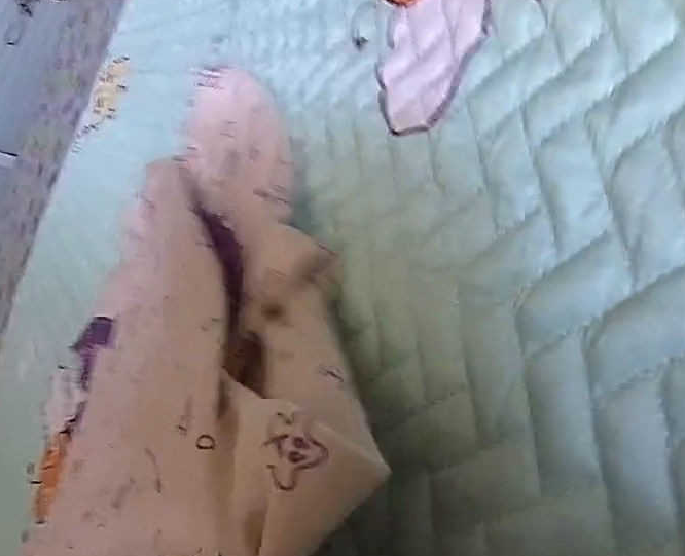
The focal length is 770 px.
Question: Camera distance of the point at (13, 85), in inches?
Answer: ~82.9 inches

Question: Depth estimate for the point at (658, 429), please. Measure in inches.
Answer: ~4.5 inches

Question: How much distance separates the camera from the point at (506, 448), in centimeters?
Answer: ~14.3 centimeters

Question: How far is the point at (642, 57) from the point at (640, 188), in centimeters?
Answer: ~3.0 centimeters

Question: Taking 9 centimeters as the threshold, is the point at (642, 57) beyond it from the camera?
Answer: Yes

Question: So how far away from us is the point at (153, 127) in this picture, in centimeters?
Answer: ~46.8 centimeters

